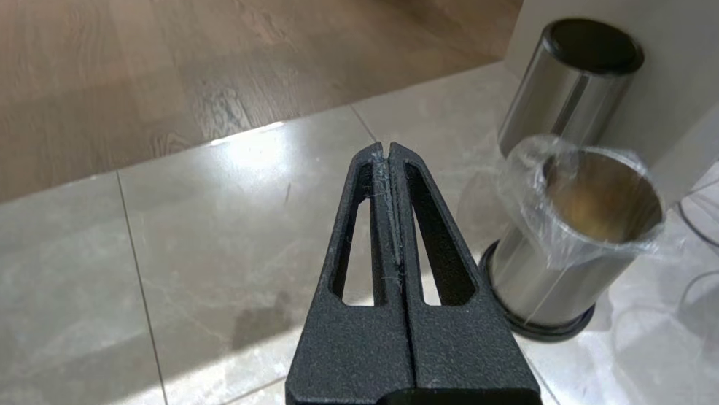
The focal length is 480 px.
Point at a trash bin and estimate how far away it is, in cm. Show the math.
Location: (586, 62)
Edge pixels: (524, 76), (611, 113)
Apparent span = √((611 − 524)² + (113 − 76)²) = 95 px
Actual span ≈ 19.2 cm
Distance = focal length × actual span / apparent span = 480 × 19.2 / 95 = 97.0 cm
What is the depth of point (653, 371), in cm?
85.0
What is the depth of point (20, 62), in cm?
139.2
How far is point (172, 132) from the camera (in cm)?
121.7
